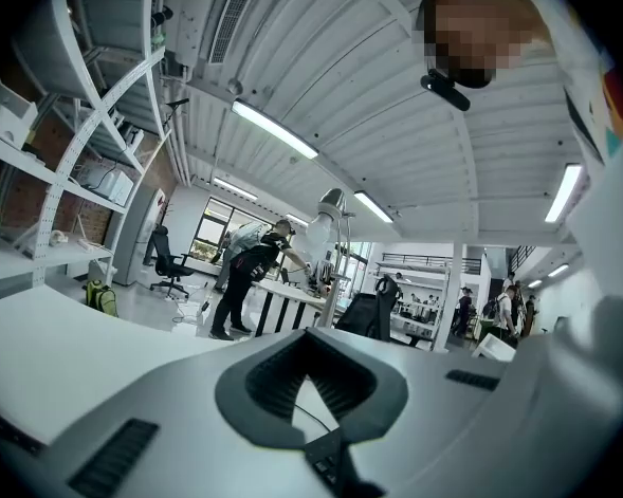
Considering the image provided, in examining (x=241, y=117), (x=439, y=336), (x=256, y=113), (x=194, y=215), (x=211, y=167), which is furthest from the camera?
(x=194, y=215)

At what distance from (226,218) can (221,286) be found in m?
2.234

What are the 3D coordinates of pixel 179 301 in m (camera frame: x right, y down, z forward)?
(-2.038, 0.818, 1.955)

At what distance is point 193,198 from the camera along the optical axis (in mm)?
4091

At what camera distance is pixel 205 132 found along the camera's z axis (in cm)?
230.6

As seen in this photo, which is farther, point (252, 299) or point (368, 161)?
point (252, 299)

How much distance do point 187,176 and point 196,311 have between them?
3611 millimetres

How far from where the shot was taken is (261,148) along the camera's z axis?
102.77 inches

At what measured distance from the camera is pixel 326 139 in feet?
6.899

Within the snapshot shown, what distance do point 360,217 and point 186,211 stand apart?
5157 millimetres

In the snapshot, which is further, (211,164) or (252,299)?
(252,299)

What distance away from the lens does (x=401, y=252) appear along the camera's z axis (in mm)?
4776

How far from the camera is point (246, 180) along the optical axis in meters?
3.603

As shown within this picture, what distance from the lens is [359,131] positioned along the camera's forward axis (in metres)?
1.822

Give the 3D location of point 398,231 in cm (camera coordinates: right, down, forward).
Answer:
(241.9, -50.5, 414.2)

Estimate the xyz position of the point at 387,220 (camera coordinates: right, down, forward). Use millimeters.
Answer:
(1671, -629, 3296)

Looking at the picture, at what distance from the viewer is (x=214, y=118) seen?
6.456 ft

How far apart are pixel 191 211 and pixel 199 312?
3.598m

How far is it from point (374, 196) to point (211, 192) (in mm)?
4634

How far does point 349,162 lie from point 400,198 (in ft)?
4.337

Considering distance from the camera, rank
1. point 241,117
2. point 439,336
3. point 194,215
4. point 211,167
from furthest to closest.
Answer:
1. point 194,215
2. point 211,167
3. point 439,336
4. point 241,117

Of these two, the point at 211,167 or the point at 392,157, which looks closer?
the point at 392,157

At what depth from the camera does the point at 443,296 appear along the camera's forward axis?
313.3cm
